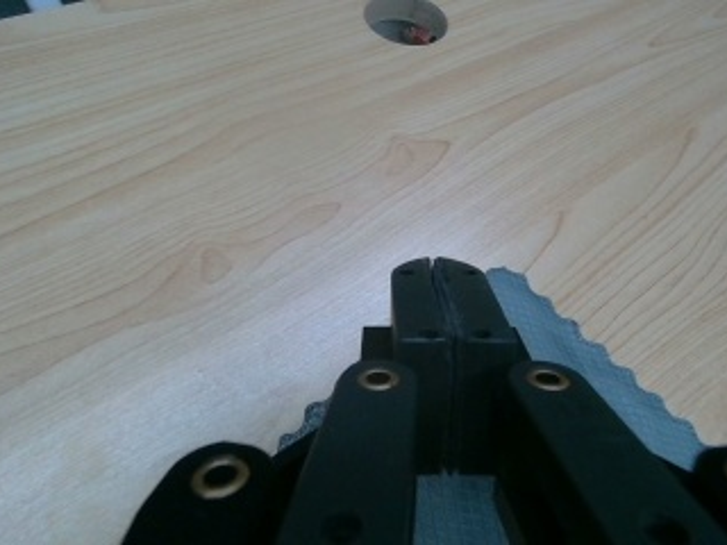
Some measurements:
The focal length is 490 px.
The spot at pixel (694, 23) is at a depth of 0.321 m.
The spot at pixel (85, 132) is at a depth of 0.217 m.
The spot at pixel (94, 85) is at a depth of 0.232 m.
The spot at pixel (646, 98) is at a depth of 0.273 m.
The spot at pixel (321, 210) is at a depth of 0.210 m.
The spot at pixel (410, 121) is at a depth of 0.242 m.
